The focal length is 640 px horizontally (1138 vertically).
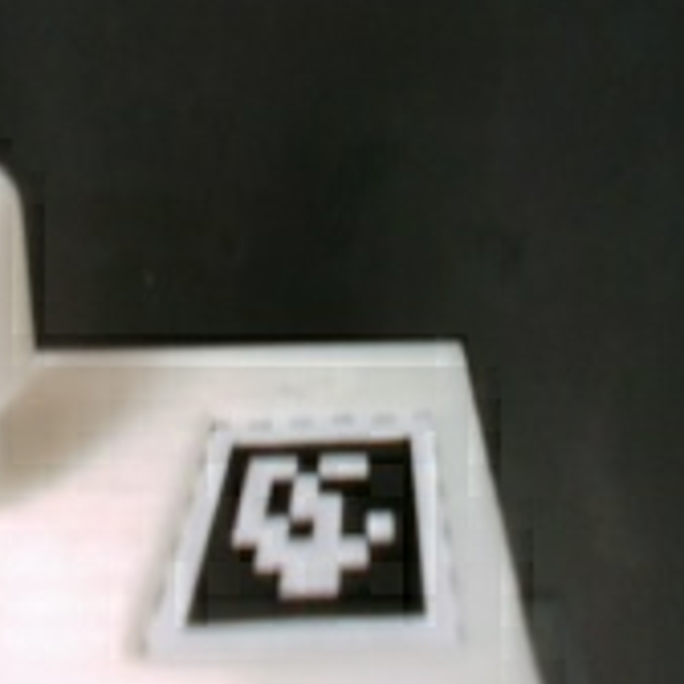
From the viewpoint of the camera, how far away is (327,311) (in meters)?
0.135

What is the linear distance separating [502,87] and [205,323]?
0.067m

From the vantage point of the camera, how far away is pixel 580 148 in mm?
125

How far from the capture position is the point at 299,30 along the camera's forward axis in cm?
12.5

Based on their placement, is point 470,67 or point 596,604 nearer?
point 470,67

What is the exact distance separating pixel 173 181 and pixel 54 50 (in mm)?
26

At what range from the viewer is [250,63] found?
12.6 cm

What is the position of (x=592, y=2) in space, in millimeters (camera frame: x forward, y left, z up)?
(120, -48, 37)

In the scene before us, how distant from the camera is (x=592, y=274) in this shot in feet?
0.427

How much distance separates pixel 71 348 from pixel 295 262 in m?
0.049

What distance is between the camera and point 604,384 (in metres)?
0.135

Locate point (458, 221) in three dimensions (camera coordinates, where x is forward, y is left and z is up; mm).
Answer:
(130, -24, 14)

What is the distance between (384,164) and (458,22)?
0.069ft

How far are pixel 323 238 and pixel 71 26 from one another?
0.177ft

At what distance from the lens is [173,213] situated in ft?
0.437

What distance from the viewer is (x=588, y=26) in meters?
0.121

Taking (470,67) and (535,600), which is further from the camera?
(535,600)

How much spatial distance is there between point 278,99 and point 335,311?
0.089 feet

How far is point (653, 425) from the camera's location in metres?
0.136

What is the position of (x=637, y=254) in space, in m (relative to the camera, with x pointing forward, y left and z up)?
(0.129, -0.060, 0.010)
